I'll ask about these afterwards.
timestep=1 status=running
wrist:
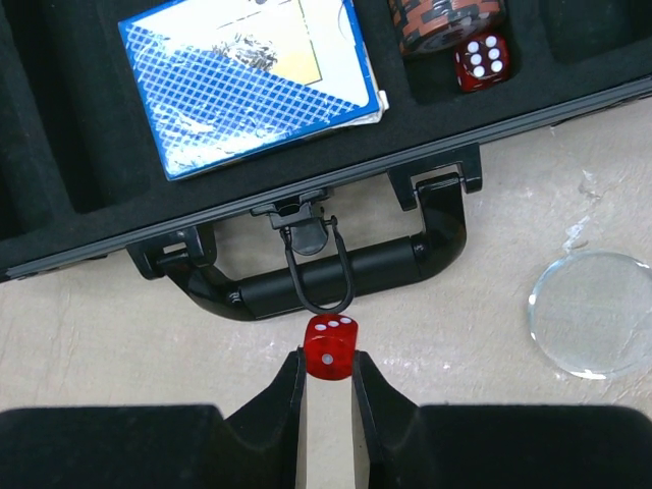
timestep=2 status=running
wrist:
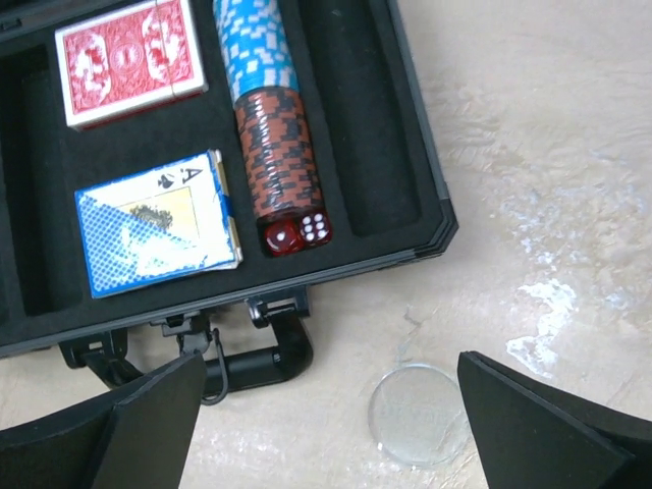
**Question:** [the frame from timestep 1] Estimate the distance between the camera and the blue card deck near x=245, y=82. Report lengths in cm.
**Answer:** 16.9 centimeters

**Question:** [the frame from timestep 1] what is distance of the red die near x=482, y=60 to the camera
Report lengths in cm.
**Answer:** 16.7 centimeters

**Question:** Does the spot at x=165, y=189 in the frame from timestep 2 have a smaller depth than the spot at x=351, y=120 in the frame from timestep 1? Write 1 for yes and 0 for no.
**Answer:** 0

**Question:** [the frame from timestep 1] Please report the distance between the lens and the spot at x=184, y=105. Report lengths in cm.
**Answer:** 17.5 centimeters

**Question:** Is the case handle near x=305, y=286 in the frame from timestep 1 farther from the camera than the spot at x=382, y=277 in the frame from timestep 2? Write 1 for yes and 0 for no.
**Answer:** 0

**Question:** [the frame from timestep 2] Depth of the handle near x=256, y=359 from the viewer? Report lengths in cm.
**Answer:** 27.7 centimeters

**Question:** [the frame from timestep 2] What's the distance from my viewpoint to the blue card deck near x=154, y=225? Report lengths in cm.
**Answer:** 25.4 centimeters

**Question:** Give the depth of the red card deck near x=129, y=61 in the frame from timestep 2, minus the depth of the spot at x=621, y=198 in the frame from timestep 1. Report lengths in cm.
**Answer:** 6.4 centimeters

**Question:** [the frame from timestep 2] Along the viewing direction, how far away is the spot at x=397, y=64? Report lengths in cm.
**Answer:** 25.1 centimeters

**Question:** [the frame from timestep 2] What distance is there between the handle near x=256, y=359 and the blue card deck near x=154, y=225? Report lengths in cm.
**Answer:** 10.1 centimeters

